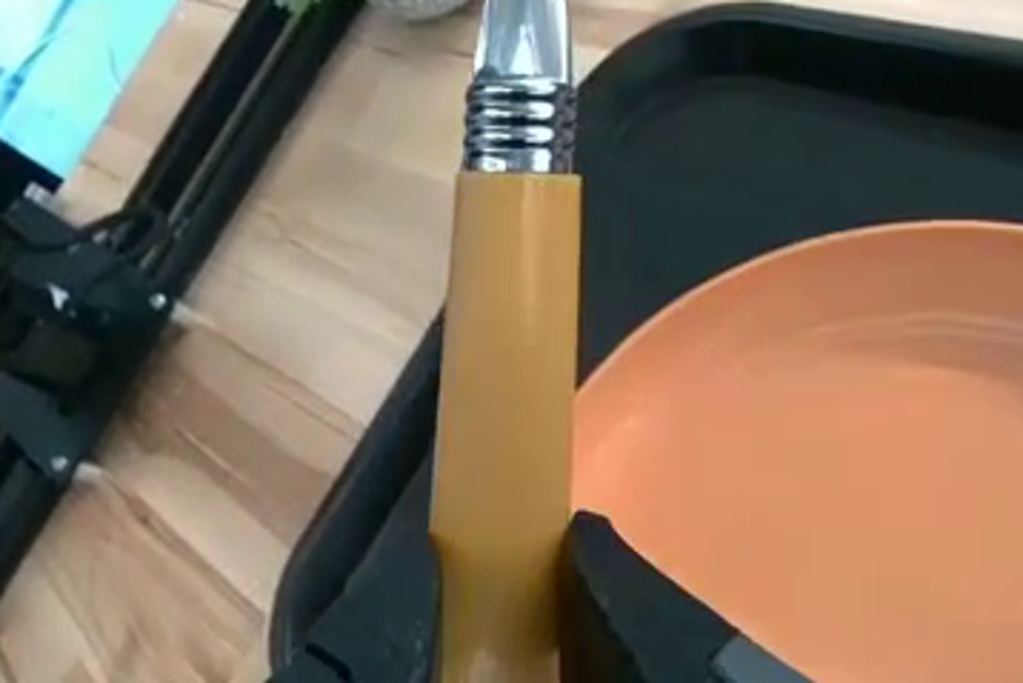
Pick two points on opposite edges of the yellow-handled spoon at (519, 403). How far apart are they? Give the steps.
True size ≈ 1.4 cm
Edges: (442, 400), (570, 405)
Size in pixels = √((570 - 442)² + (405 - 400)²) = 128 px
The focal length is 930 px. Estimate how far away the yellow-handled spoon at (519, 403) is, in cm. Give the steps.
Depth = focal length · true size / size in pixels = 930 · 1.4 / 128 = 10.2 cm
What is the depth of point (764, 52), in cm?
37.8
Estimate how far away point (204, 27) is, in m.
0.62
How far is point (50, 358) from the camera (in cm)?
50.5
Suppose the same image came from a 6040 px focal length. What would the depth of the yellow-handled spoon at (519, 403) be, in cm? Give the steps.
Depth = focal length · true size / size in pixels = 6040 · 1.4 / 128 = 66.1 cm
